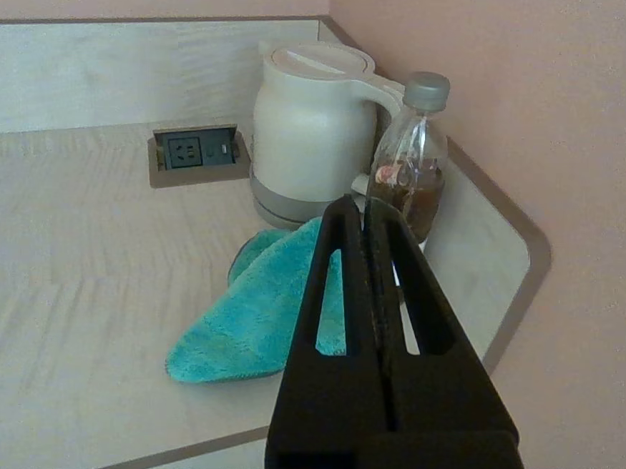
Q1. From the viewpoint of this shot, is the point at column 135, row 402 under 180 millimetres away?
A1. No

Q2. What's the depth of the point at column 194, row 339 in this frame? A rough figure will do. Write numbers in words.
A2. Four hundred one millimetres

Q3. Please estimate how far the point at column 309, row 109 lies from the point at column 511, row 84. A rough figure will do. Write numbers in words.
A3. One hundred ninety-three millimetres

